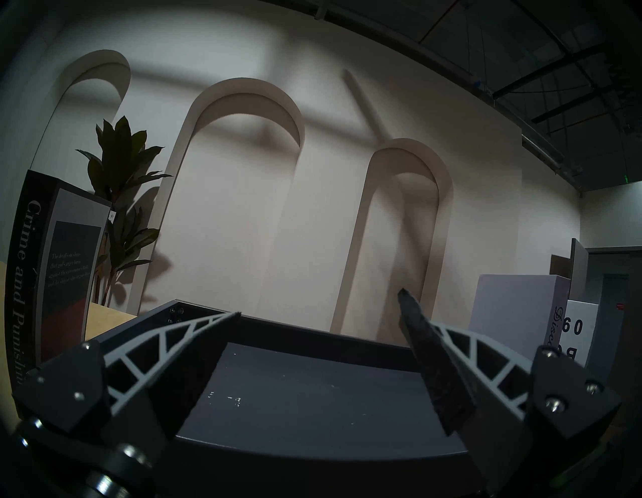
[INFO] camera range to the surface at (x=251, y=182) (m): 1.74
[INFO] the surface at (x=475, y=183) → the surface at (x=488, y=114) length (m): 0.82
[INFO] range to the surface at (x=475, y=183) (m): 1.99
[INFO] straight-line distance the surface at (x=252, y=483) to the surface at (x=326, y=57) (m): 2.28
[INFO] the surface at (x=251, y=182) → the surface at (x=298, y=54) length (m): 1.04
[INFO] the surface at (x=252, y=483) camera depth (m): 0.14
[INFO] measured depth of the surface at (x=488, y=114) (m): 2.09
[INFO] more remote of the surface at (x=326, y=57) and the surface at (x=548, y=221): surface at (x=548, y=221)
